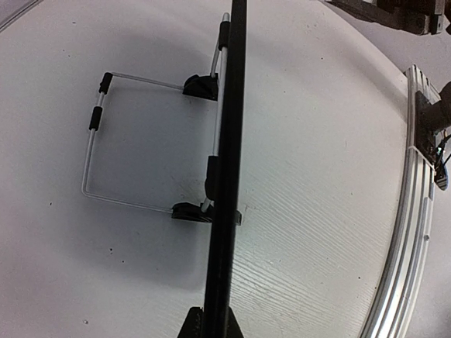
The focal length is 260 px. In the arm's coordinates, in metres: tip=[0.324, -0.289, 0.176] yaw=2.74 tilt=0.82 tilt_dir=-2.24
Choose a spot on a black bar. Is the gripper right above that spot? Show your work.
Black bar: at (222, 247)
Where the gripper would land: (167, 287)
Offset right in the image: about -0.009 m, ignoring height (the point only appears right of the landing spot because of the viewpoint)
Offset up in the image: about 0.023 m
Image right, in the arm's axes = (cos(yaw), sin(yaw)) = (cos(2.74), sin(2.74)) = (-0.920, 0.391)
Image up, in the arm's axes = (-sin(yaw), cos(yaw)) = (-0.391, -0.920)
Move = offset right * image right + offset up * image up = -0.009 * (-0.920, 0.391) + 0.023 * (-0.391, -0.920) = (-0.001, -0.025) m
New position = tip + move = (0.324, -0.289) + (-0.001, -0.025) = (0.323, -0.314) m
Length of the move = sqrt((-0.001)^2 + (-0.025)^2) = 0.025 m
Lined up (within 0.02 m)? 0.025 >= 0.02, so no
